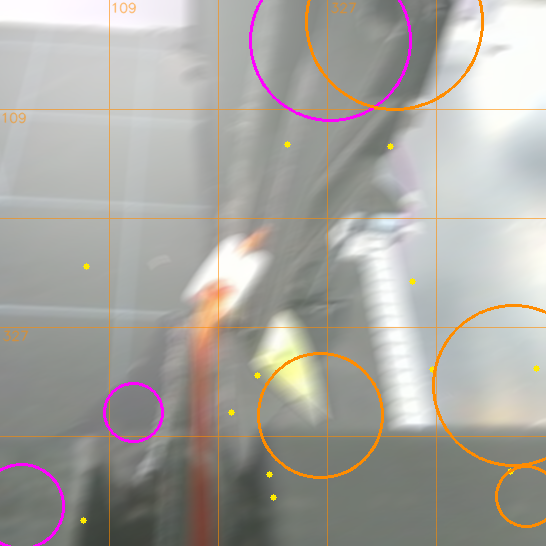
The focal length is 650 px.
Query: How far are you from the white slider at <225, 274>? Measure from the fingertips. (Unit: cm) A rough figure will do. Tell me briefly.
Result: approx 2 cm
